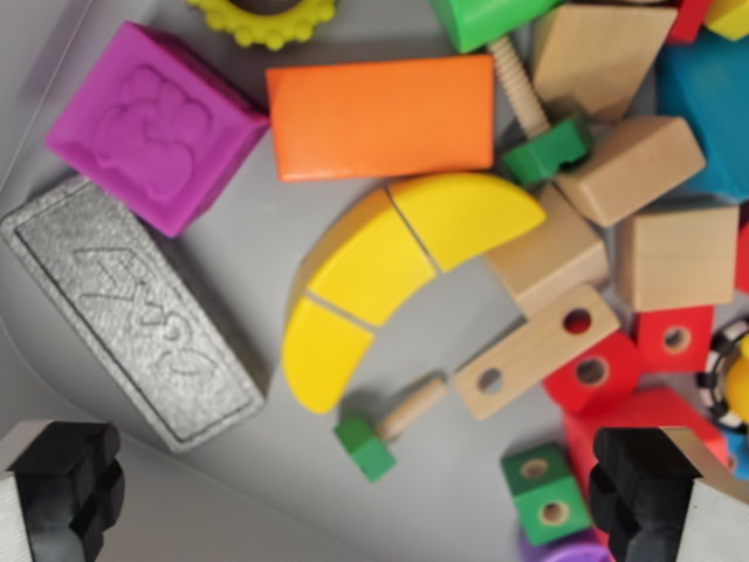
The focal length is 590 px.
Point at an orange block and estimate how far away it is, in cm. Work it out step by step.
Pixel: (396, 117)
Opposite edges: (272, 126), (493, 112)
Span in pixels = √((493 − 272)² + (126 − 112)²) = 221 px
Physical span ≈ 9.1 cm
Depth = focal length × physical span ÷ span in pixels = 590 × 9.1 ÷ 221 = 24.3 cm
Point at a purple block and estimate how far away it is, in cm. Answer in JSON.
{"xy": [155, 128], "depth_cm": 21.4}
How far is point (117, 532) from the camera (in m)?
0.234
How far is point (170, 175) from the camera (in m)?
0.219
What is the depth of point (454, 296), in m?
0.289
